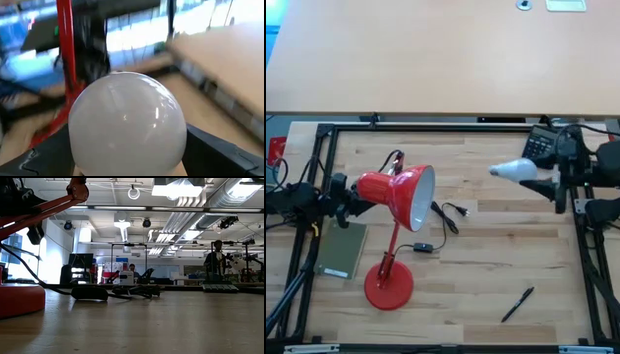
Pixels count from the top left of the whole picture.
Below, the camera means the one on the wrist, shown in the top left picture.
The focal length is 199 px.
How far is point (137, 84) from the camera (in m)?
0.088
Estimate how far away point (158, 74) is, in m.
0.859
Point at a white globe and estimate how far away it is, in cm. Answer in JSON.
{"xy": [126, 128], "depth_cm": 8.1}
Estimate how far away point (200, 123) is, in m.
0.607
